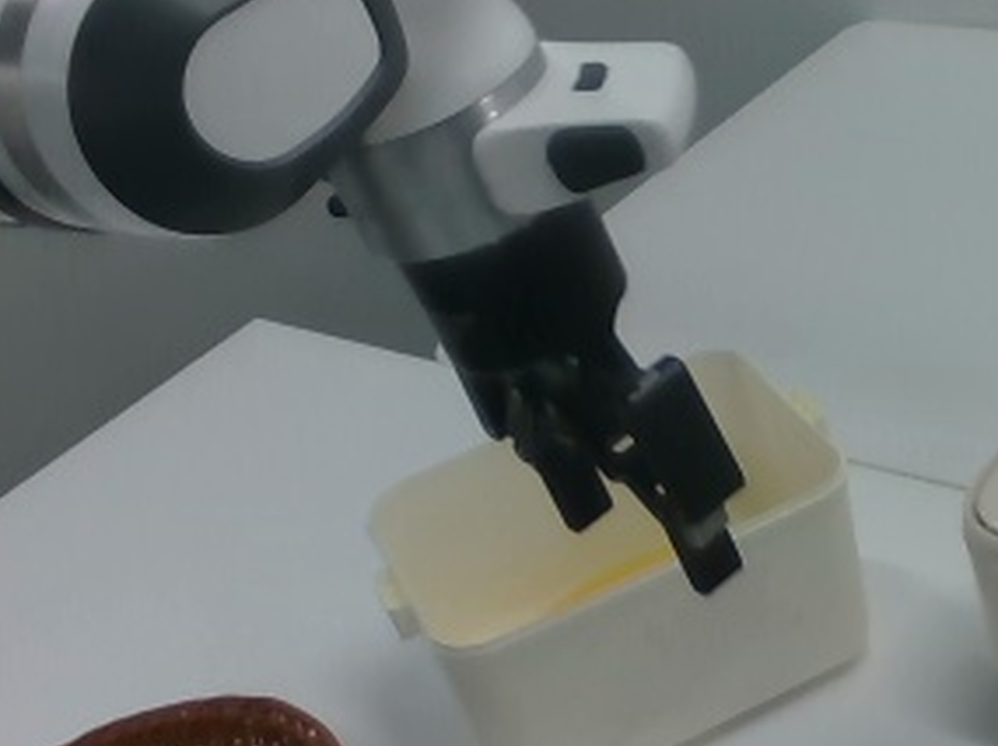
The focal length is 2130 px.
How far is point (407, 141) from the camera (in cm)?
71.1
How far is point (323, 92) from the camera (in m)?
0.653
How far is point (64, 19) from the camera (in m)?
0.623
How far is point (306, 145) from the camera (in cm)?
65.1
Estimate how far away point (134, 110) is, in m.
0.621
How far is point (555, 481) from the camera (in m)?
0.873
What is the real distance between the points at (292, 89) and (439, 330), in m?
0.146
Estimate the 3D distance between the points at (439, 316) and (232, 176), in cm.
13.8
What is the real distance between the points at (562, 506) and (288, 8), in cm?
29.2
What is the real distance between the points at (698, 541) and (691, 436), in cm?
5.1
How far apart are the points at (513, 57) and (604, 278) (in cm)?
9.1
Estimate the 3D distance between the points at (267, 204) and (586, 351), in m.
0.146
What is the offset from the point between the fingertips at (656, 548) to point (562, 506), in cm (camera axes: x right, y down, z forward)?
-4.0, -1.6, 2.0
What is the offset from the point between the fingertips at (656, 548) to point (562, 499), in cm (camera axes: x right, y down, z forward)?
-4.0, -1.9, 1.9
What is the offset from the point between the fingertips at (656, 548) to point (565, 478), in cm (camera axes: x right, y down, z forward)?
-3.9, -2.8, 1.8
